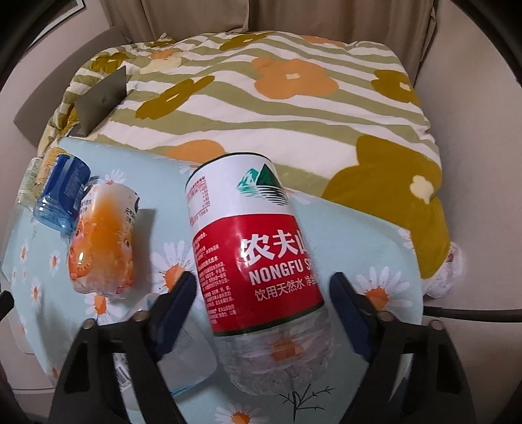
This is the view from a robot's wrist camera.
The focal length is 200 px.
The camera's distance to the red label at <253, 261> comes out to 8.5 cm.
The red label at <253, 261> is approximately 5.5 cm in width.
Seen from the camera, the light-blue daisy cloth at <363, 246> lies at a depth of 14.1 cm.
